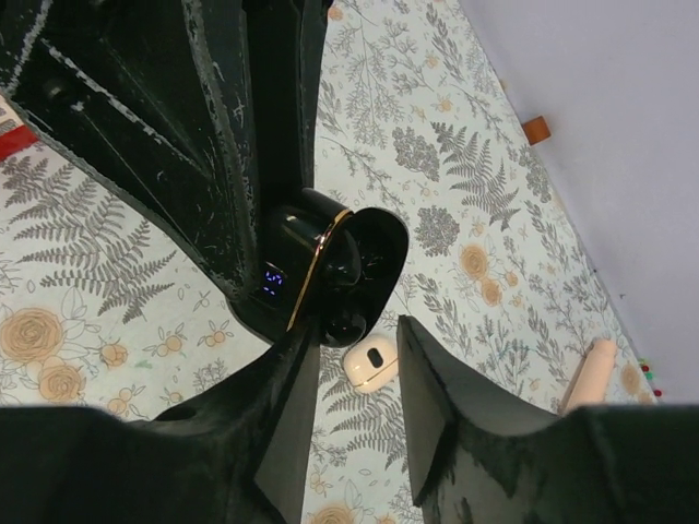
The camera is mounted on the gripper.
Operator: So how far away from us is the surface at (644, 178) in this picture, in millimetres? Return JSON.
Robot: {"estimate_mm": 552}
Operator: Which one is closer up, the surface at (658, 417) or the surface at (418, 179)? Return JSON.
Robot: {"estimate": "surface at (658, 417)"}
Operator: What's the distance from my viewpoint to the surface at (335, 95), in millimetres? Return JSON.
Robot: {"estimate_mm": 504}
Operator: The surface at (520, 242): more than 1000 mm from the lens or not? Return JSON.
Robot: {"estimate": false}
Operator: How far apart are the surface at (335, 95) and the surface at (202, 84) in real space, point to point, in millimetres? Return JSON.
Robot: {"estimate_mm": 419}
Operator: How much is the distance from the surface at (520, 242) to the surface at (605, 357), in millimetres? Return JSON.
Robot: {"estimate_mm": 177}
Operator: Give the depth of the surface at (605, 357) relative to the camera. (Unit: millimetres) Return JSON.
Robot: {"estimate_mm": 574}
Operator: camera to the surface at (202, 84) distance pls
(Unit: millimetres) Return JSON.
Robot: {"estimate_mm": 108}
